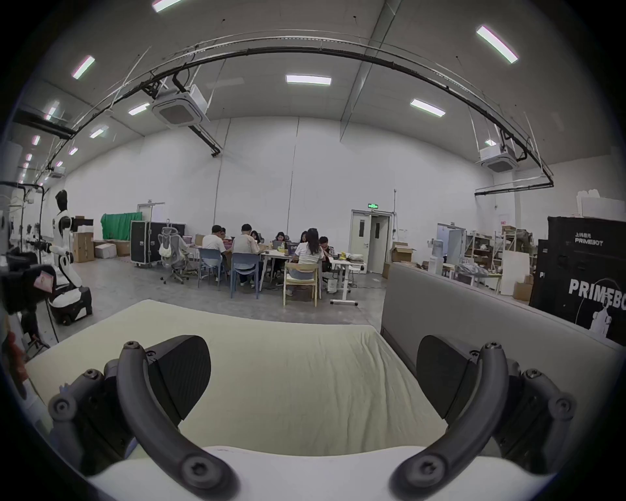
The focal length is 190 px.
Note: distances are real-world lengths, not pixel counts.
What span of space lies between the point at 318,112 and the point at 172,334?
708.3cm

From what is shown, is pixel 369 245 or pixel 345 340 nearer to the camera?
pixel 345 340

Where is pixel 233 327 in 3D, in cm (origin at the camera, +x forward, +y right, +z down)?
(112.3, -53.9, 52.2)

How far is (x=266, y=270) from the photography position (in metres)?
4.432

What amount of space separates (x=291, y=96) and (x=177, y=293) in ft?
20.026

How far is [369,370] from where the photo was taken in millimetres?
790

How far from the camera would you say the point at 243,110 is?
505.3 centimetres

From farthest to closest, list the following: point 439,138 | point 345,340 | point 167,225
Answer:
point 439,138 > point 167,225 > point 345,340

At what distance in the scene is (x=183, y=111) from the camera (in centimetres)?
218.6

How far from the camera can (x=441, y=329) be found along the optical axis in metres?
0.611

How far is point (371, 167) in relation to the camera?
598.0 centimetres

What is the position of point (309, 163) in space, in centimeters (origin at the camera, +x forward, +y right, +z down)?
(582.1, -10.0, -294.9)

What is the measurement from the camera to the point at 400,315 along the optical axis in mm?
992

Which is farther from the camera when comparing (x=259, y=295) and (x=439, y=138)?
(x=439, y=138)

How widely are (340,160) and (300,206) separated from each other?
84.02 inches

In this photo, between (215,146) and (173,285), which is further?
(215,146)

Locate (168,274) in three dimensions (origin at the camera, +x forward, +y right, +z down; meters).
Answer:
(3.675, -3.561, 0.591)

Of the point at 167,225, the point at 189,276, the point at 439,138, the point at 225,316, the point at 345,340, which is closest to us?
the point at 345,340

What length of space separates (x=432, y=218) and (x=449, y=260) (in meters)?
2.540

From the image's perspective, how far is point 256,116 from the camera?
18.098ft

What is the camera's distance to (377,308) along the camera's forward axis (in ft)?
10.038

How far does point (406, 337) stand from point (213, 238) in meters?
3.468

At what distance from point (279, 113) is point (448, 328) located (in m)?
7.341
